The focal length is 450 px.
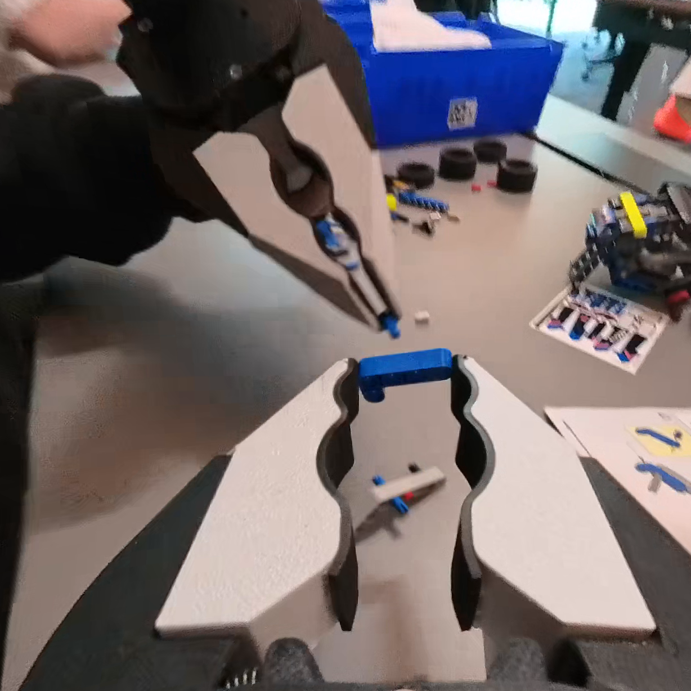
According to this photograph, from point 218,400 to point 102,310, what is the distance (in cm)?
13.6

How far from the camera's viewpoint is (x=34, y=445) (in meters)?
0.263

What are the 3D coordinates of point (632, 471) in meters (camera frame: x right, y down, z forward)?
(0.142, 0.062, 0.200)

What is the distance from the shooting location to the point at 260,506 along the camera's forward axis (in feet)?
0.263

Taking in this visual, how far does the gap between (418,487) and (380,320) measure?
0.086 metres

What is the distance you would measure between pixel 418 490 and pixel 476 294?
19.1 cm

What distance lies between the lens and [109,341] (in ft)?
1.086

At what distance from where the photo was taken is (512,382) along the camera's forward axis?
0.281 metres

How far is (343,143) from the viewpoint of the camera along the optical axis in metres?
0.191

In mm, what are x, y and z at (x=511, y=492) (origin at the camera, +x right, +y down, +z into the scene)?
(31, 27, 78)

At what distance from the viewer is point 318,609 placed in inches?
2.65

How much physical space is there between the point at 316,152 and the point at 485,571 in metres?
0.171

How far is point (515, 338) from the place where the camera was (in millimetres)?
315

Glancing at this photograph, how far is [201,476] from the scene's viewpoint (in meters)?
0.089

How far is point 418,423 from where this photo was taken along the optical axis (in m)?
0.259

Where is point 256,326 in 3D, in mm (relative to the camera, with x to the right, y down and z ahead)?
(-60, -11, 338)
